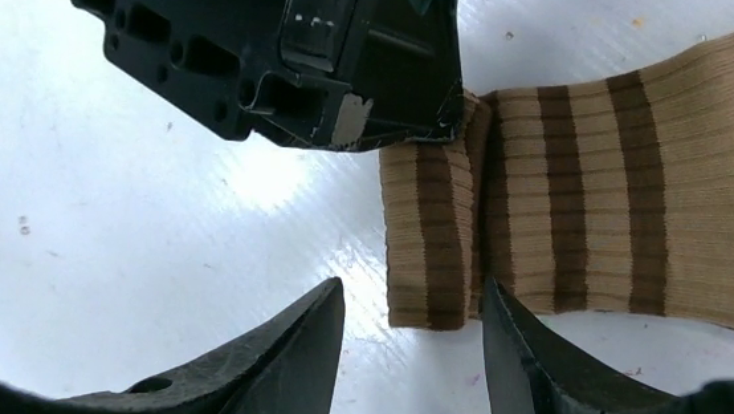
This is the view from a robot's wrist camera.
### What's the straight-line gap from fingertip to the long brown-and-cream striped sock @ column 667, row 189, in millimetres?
86 millimetres.

